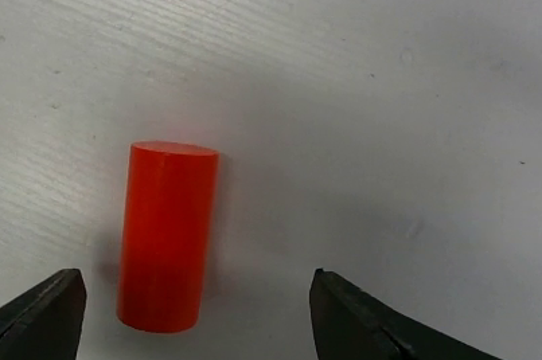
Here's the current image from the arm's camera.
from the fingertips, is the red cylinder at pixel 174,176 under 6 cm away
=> Yes.
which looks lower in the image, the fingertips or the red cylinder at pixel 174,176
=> The fingertips.
